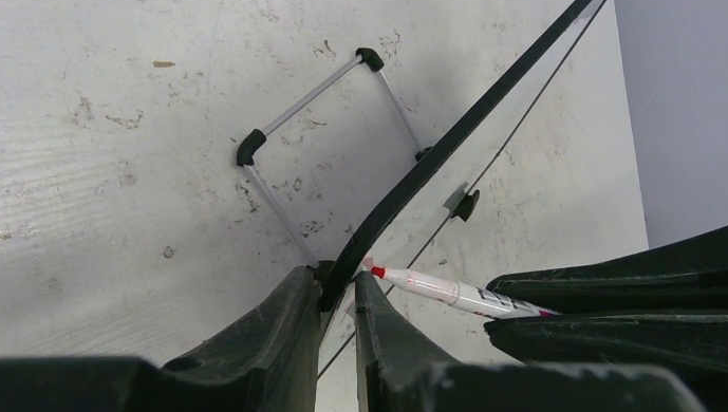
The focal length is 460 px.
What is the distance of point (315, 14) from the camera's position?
34.3 centimetres

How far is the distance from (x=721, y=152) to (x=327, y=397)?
29.37 inches

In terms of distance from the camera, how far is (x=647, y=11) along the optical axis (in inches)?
29.88

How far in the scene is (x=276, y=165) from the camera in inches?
12.26

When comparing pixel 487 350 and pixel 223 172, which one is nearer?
pixel 223 172

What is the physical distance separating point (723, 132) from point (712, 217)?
13.7 centimetres

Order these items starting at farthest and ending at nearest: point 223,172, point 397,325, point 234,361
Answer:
point 223,172, point 397,325, point 234,361

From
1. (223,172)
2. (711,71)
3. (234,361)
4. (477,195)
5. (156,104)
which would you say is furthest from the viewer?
(711,71)

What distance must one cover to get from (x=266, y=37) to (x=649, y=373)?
1.047 feet

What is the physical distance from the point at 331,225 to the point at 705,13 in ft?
2.352

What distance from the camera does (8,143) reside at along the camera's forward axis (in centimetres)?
21.4

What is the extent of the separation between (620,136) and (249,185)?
630 millimetres

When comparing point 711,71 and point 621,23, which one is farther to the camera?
point 621,23

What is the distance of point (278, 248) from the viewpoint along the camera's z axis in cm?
30.7

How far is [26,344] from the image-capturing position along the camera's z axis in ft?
0.694

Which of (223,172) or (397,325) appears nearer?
(397,325)

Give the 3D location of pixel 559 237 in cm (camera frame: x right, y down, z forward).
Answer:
(24.0, 3.9, 56.6)

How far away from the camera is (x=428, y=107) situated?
420mm

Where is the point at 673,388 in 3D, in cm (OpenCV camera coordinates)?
(2.2, 1.3, 3.2)

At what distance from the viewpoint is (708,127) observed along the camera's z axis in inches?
28.85

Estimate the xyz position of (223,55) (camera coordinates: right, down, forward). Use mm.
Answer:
(-90, -96, 291)

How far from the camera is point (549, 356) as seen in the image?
0.568ft

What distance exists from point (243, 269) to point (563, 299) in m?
0.191
